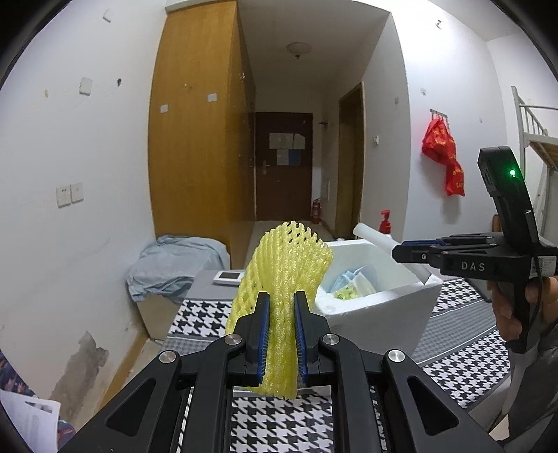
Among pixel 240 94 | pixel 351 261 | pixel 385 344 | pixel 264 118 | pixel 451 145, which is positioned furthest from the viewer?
pixel 264 118

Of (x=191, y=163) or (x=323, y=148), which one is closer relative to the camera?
(x=191, y=163)

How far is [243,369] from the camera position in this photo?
68 mm

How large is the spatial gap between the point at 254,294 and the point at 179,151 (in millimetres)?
1468

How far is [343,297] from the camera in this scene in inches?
12.13

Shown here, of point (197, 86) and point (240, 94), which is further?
point (240, 94)

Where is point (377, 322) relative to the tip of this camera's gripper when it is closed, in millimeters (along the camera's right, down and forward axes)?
(101, 48, 65)

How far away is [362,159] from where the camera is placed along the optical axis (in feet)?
6.836

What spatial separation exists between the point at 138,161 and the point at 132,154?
0.299ft

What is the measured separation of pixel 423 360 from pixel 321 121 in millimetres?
4081

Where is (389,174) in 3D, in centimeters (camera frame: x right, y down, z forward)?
(90.7, -57.4, 157.2)

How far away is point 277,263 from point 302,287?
0.070 ft

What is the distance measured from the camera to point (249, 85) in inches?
92.11

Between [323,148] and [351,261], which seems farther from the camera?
[323,148]

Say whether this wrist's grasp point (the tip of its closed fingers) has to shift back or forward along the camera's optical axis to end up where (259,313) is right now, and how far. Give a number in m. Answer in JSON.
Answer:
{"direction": "back", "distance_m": 0.031}

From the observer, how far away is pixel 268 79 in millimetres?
2905

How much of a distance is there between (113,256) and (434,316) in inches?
54.84

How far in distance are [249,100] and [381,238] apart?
3058 mm

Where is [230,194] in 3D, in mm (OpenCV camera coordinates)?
(-376, -361, 1560)

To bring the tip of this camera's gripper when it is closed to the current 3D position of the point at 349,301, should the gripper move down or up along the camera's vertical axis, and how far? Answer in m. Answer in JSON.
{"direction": "down", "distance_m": 0.023}

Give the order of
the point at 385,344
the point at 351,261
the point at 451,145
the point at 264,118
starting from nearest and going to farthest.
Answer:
the point at 385,344, the point at 351,261, the point at 451,145, the point at 264,118

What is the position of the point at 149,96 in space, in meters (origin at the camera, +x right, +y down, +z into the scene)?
(-0.955, -1.064, 1.063)

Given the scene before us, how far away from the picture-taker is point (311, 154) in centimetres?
372.0

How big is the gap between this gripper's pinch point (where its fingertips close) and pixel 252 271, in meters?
0.027

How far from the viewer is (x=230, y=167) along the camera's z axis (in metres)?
1.502

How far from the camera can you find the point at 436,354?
0.899 feet

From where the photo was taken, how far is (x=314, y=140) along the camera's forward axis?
362.4 centimetres
